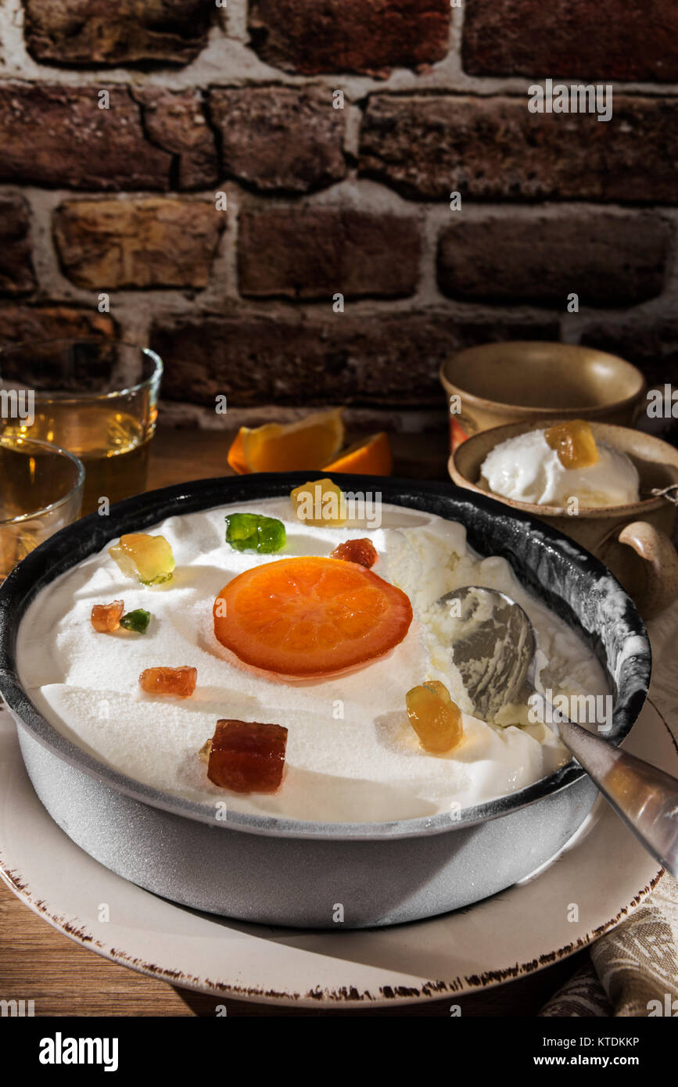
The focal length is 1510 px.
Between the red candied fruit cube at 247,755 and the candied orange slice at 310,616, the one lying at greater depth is the candied orange slice.
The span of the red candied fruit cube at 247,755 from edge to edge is 2.1 cm.
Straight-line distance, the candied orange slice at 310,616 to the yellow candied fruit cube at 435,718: 6.8 cm.
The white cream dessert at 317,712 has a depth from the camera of 47.0 cm.
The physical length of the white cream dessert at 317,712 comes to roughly 18.6 cm.
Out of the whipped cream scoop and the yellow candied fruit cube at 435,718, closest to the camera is the yellow candied fruit cube.
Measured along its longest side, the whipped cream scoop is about 6.4 cm.
